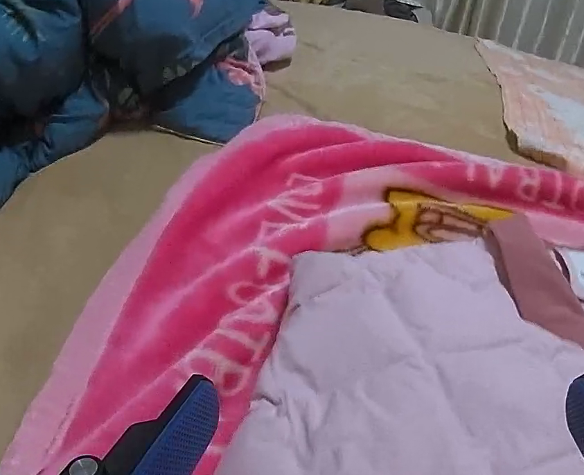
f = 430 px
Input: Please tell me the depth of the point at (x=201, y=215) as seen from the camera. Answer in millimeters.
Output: ~406 mm
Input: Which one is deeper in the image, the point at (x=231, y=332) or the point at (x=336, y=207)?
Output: the point at (x=336, y=207)
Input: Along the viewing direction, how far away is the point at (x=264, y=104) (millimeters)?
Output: ~667 mm
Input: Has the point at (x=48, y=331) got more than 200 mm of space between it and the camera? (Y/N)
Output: Y
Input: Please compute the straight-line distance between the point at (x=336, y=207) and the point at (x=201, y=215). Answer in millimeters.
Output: ~133 mm
